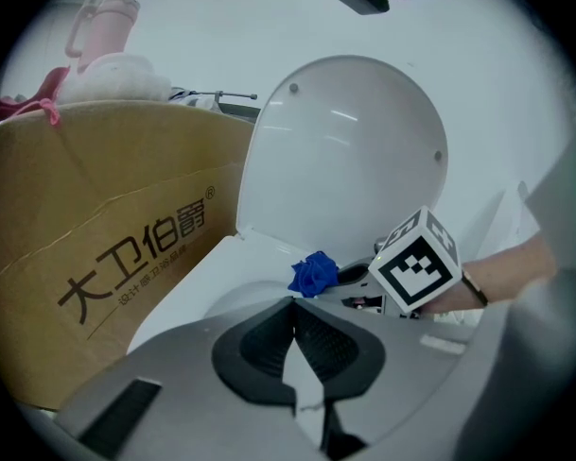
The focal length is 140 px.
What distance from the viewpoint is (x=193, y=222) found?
31.3 cm

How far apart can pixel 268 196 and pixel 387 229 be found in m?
0.245

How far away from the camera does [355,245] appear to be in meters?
0.279

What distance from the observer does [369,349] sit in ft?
0.145

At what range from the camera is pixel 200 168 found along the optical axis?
0.268 meters

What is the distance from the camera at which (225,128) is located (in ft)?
0.912

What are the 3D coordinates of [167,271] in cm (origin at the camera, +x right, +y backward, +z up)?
(-27.9, -26.9, -9.7)

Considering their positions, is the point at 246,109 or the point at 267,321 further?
the point at 246,109

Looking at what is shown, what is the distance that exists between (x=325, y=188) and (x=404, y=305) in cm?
20.9

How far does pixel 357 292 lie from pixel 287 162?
23.5 cm

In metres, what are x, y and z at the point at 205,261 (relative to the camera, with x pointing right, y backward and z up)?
(-0.150, -0.237, -0.057)

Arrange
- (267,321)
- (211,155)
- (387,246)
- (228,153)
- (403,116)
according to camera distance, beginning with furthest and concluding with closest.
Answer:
1. (228,153)
2. (211,155)
3. (403,116)
4. (387,246)
5. (267,321)

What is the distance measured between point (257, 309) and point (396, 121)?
1.049 feet

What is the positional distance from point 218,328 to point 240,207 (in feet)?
0.885

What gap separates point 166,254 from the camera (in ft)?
0.840

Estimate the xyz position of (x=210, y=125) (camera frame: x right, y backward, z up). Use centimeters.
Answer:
(-15.9, -23.1, 21.6)

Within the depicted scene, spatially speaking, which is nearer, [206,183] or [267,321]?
[267,321]

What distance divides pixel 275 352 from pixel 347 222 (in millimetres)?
242

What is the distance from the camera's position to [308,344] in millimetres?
85

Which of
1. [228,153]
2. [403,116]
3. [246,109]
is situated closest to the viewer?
[403,116]

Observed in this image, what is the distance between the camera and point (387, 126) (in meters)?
0.176

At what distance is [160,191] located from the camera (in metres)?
0.197

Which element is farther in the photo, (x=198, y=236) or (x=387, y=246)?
(x=198, y=236)
